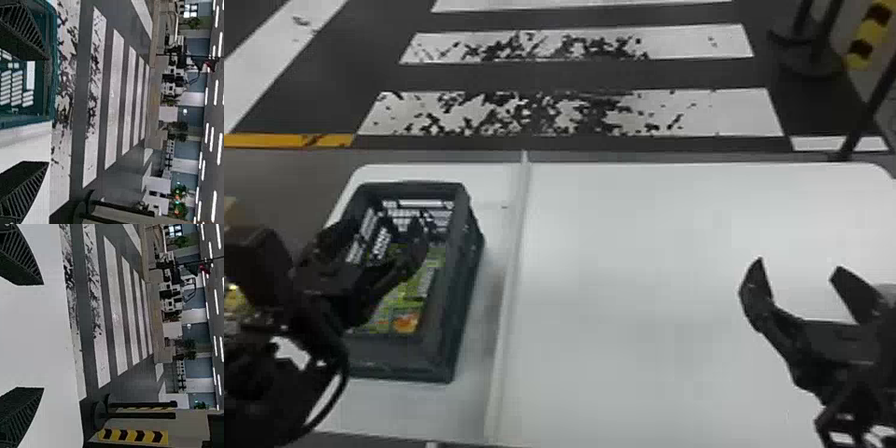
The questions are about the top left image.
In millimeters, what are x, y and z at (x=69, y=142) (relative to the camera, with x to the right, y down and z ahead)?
(-453, 326, 2199)

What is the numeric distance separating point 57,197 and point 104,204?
0.920 metres

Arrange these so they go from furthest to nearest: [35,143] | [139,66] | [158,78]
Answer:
[158,78] → [139,66] → [35,143]

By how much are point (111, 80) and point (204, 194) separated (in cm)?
947.8

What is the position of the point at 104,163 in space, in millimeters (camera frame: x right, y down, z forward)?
(-122, 821, 3219)

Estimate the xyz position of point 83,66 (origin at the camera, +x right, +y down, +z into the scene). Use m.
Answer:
(-0.326, -0.524, 2.350)

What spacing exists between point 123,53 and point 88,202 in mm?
2545

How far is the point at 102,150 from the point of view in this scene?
3115mm

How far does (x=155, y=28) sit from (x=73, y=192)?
558.1 centimetres

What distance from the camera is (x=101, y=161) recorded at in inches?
121.95

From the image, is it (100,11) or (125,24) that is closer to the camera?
(100,11)

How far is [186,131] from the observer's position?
1358.4 centimetres

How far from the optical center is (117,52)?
3.379 metres

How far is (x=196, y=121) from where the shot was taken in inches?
529.71

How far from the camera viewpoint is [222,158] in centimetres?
723.4

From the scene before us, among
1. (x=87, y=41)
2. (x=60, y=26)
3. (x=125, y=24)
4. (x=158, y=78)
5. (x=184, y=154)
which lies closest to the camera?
(x=60, y=26)

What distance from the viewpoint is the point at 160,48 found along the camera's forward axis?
6.576 metres

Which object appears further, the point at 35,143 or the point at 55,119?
the point at 55,119

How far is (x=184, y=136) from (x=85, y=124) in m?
12.424

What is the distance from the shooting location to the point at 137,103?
16.922ft

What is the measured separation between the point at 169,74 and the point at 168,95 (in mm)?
1335

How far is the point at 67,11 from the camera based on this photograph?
6.414 ft
